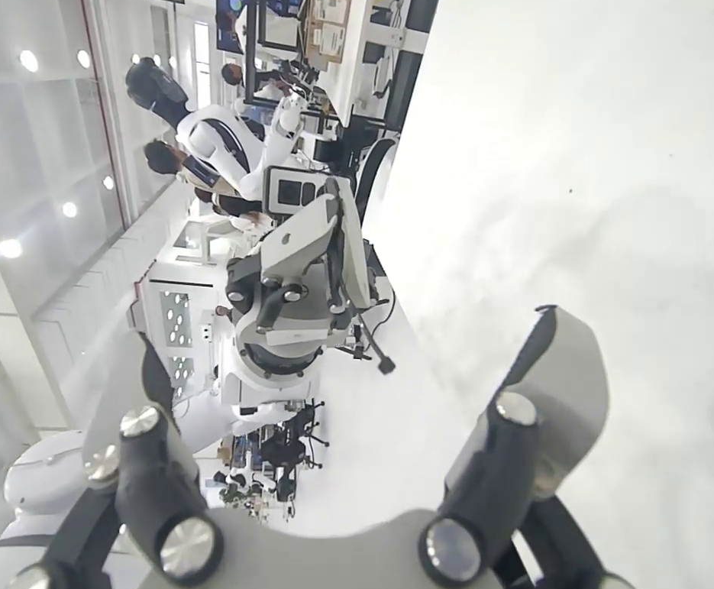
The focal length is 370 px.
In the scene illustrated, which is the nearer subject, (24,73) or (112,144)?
(24,73)

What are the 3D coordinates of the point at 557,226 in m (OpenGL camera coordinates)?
(0.123, 0.041, -0.223)

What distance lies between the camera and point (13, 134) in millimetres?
3518

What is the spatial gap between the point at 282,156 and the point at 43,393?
474.3 centimetres

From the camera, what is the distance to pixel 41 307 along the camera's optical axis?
408.4cm

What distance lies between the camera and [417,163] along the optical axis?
0.441 meters

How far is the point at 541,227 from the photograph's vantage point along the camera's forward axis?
9.31 inches

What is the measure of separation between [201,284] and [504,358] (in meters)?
5.866

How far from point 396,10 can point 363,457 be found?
306.1 cm

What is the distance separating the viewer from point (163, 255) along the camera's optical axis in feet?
17.701

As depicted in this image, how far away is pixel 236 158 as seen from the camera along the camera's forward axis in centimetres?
150.1

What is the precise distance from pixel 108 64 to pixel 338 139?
4120 mm

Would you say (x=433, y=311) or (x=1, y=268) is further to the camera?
(x=1, y=268)

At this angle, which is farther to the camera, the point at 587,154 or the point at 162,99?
the point at 162,99

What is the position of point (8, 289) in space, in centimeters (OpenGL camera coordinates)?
(-364.1, 4.9, -330.6)

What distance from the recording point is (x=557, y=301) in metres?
0.215

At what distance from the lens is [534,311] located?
233mm

